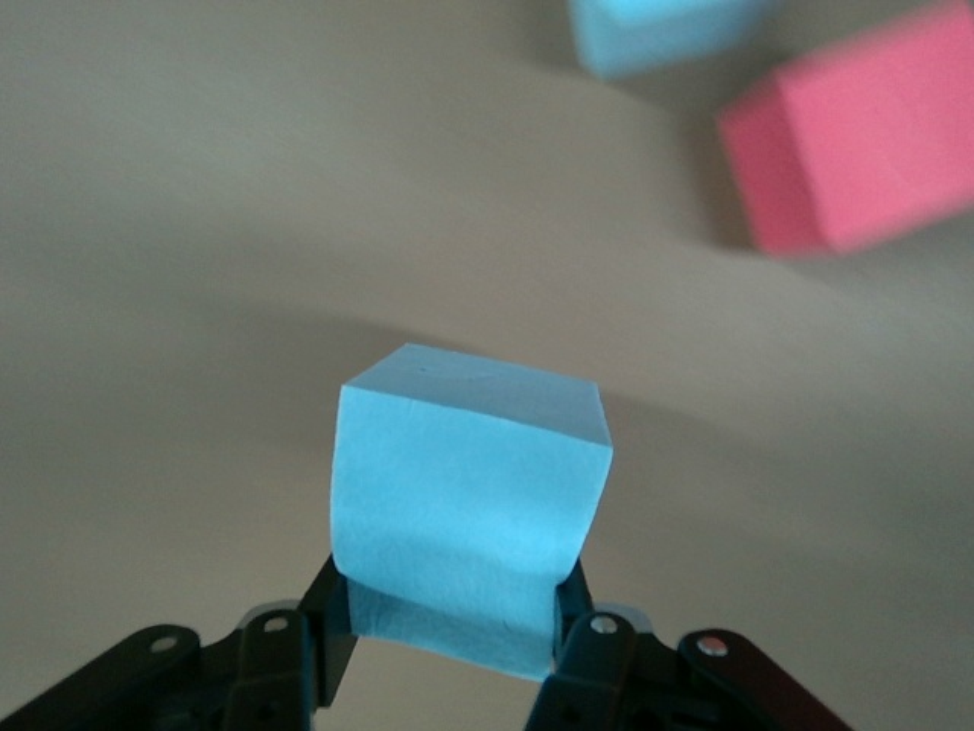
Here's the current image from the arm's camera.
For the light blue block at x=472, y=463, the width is 5.6 centimeters.
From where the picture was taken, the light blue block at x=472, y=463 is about 12.3 centimeters away.
